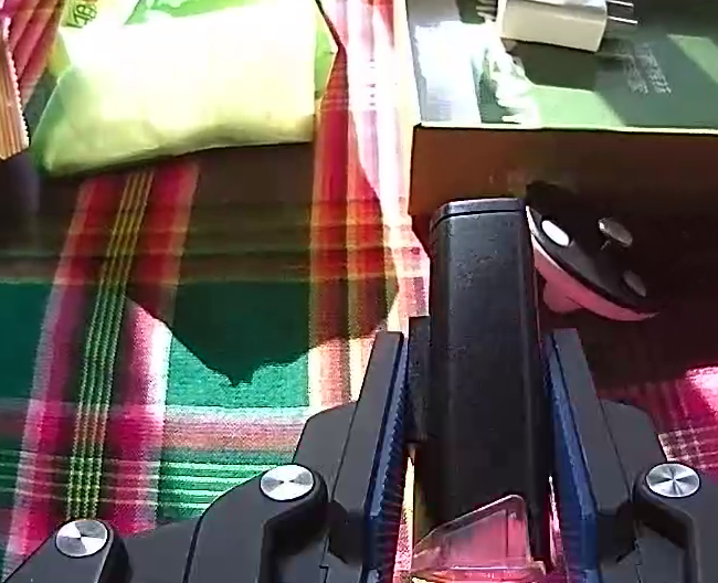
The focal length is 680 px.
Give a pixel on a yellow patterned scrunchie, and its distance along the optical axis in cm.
No yellow patterned scrunchie in this image
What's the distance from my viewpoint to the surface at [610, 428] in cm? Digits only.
9.0
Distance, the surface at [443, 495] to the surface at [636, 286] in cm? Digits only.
9.5
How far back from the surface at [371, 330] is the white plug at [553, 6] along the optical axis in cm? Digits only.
4.7
